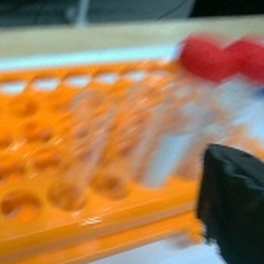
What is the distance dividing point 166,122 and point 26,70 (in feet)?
0.37

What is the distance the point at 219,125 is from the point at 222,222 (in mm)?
83

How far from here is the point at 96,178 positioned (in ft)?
0.57

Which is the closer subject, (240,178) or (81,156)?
(240,178)

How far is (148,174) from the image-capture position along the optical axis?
0.17m

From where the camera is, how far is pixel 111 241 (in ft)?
0.58

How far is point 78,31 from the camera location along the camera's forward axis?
44.4 centimetres

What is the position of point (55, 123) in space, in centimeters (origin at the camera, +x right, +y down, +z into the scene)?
(-4.3, -0.5, 19.5)

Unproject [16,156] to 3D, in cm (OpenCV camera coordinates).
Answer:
(-5.7, 1.2, 16.7)

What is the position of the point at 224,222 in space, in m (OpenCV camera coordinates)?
(0.021, 0.022, 0.089)

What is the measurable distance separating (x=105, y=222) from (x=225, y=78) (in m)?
0.08

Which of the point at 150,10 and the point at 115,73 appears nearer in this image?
the point at 115,73

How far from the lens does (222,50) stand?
0.461 ft

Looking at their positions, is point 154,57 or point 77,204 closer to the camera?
point 77,204

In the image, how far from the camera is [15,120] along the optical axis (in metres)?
0.19

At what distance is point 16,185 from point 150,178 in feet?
0.21

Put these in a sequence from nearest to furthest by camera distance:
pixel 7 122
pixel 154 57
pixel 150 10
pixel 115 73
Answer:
1. pixel 7 122
2. pixel 115 73
3. pixel 154 57
4. pixel 150 10

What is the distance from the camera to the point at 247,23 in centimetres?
60.8

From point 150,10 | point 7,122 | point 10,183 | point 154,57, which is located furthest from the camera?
point 150,10

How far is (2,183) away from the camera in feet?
0.50

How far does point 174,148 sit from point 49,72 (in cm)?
11.0

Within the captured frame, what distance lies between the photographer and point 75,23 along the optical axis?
5.951ft

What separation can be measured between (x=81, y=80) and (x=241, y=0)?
1265 millimetres
